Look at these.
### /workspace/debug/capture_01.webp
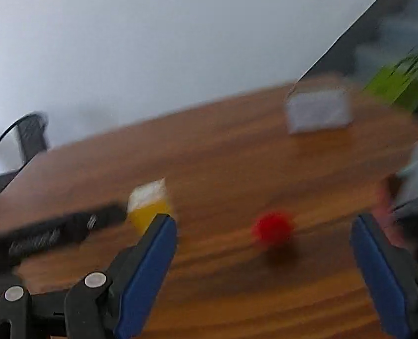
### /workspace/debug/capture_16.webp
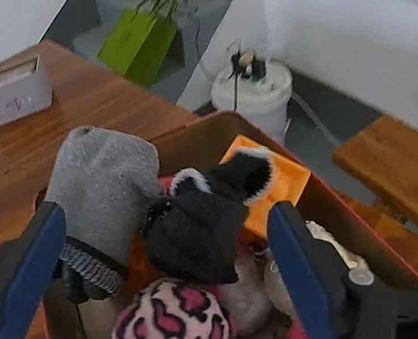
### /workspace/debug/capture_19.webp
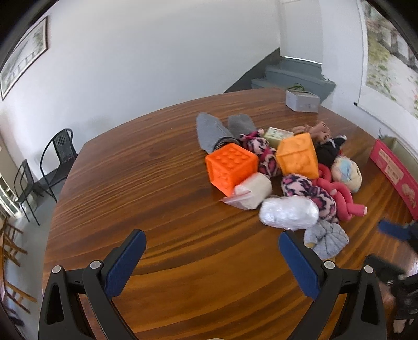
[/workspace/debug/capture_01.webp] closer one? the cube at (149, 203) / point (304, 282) Point (304, 282)
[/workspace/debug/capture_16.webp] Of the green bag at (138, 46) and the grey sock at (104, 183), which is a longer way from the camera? The green bag
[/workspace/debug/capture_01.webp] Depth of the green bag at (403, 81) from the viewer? 997 mm
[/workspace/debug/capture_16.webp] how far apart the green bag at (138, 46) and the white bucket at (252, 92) 419 mm
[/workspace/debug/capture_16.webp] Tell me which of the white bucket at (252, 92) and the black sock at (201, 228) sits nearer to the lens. The black sock
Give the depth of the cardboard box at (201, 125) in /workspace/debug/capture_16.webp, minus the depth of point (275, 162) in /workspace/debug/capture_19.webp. 60 mm
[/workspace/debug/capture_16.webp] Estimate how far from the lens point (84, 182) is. 182 mm
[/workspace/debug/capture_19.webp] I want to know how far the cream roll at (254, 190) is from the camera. 187 mm
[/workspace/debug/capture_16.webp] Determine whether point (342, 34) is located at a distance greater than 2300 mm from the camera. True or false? False
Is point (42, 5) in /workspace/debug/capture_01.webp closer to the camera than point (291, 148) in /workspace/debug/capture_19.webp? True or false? False
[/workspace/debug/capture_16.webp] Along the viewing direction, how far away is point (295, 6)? 1195 mm
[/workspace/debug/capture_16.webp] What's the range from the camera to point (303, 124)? 1503 mm
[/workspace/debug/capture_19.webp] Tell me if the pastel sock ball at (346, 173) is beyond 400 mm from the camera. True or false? False
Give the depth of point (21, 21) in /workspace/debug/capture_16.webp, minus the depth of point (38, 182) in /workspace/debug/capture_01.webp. 841 mm
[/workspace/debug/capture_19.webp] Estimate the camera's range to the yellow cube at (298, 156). 196 mm
